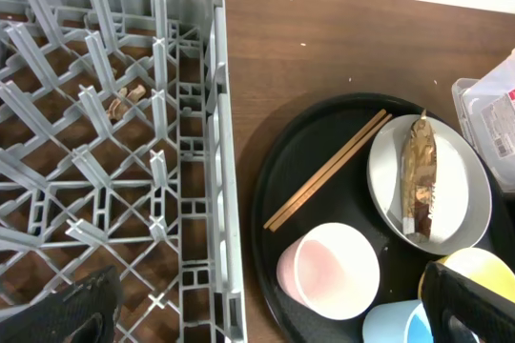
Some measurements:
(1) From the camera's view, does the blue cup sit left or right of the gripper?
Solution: right
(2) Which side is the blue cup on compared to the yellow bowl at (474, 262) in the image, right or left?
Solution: left
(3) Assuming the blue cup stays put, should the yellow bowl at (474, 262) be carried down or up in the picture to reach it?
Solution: down
